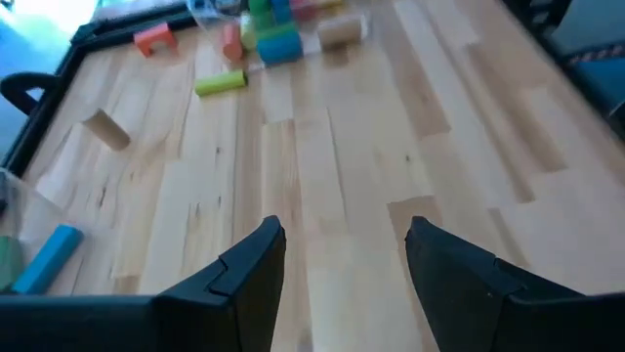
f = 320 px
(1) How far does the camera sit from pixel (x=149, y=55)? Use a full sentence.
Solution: From the look of it, pixel (x=149, y=55) is 56.9cm from the camera.
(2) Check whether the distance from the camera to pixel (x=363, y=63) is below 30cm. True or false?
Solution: false
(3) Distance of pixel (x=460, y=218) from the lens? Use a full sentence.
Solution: The z-distance from the camera to pixel (x=460, y=218) is 29.7cm.
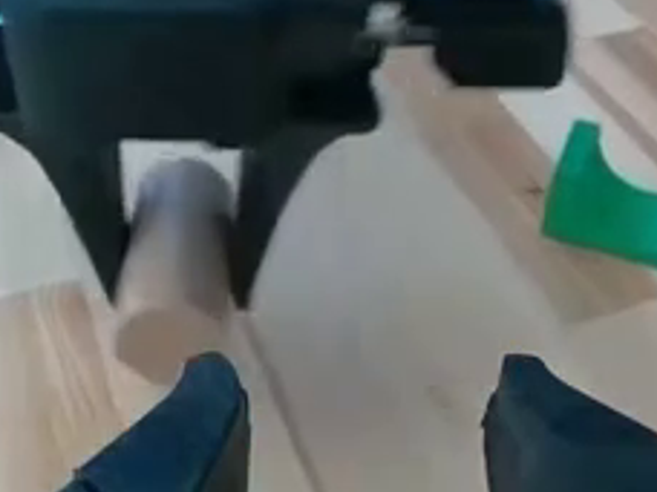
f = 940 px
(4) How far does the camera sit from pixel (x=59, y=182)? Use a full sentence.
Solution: From the look of it, pixel (x=59, y=182) is 22.6cm from the camera.
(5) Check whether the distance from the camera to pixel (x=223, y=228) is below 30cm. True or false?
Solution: true
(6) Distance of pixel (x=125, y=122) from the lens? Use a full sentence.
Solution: The z-distance from the camera to pixel (x=125, y=122) is 15.6cm.
